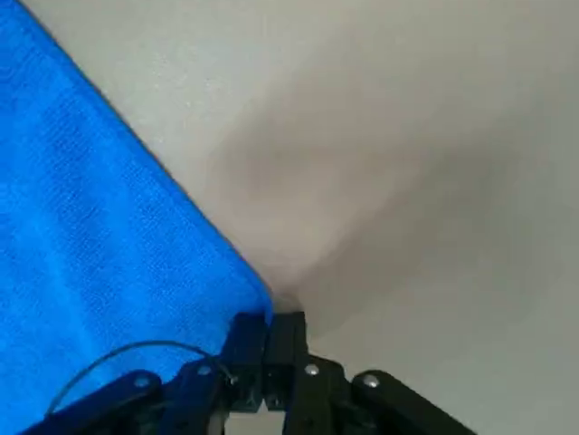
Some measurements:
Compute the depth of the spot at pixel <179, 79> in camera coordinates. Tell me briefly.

Around 13.8 cm.

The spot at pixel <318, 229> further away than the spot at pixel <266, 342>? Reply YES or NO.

YES

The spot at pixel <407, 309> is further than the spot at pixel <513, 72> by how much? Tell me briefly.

3.0 cm farther.

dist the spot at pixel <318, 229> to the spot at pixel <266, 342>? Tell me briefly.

About 5.4 cm, straight-line.

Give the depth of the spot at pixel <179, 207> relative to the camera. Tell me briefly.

15.1 cm, roughly.

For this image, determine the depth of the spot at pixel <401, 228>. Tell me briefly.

I'd say 15.6 cm.

